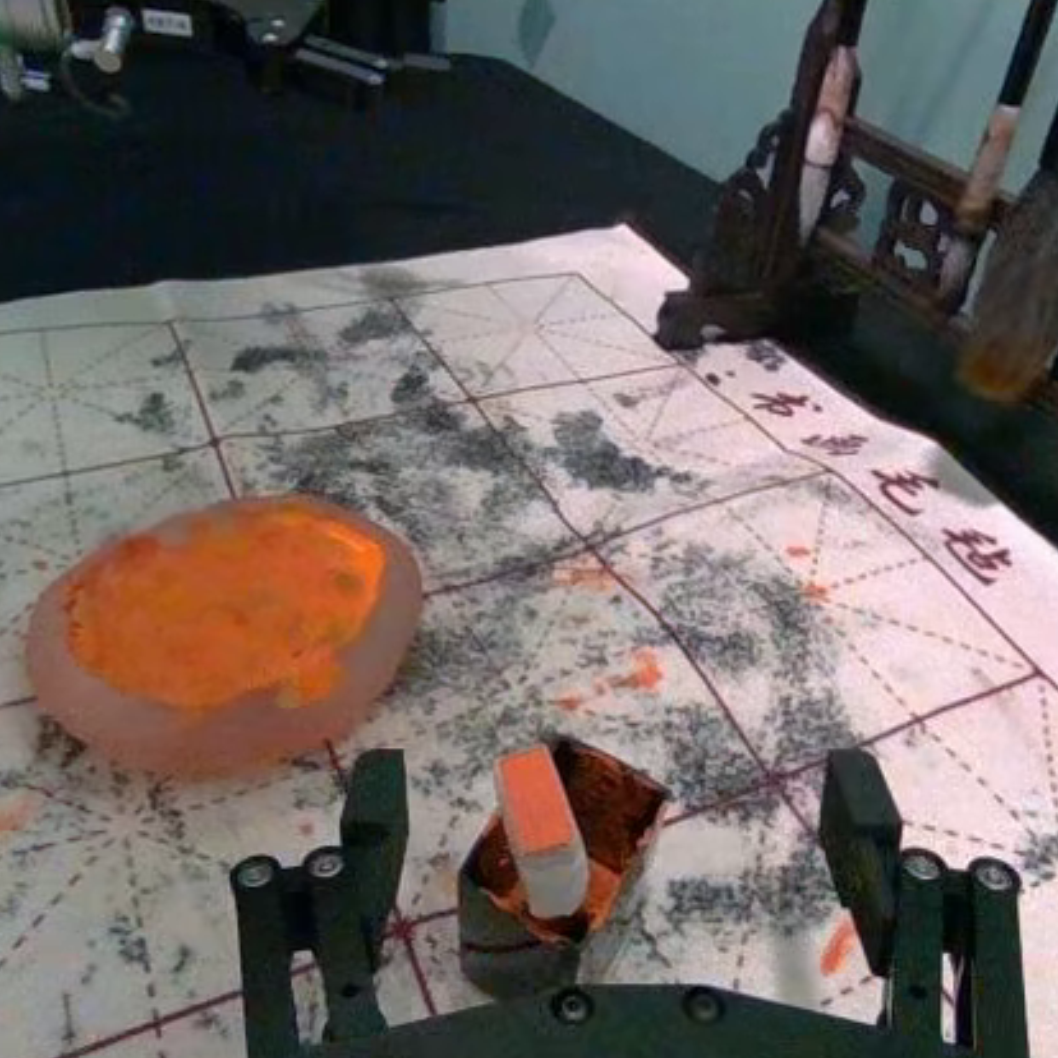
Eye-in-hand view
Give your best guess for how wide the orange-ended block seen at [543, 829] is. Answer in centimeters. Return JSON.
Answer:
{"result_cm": 1.1}
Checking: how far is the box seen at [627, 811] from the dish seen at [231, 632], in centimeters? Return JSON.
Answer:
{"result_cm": 12.0}
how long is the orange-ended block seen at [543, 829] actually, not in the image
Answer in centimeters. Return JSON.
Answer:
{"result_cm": 3.0}
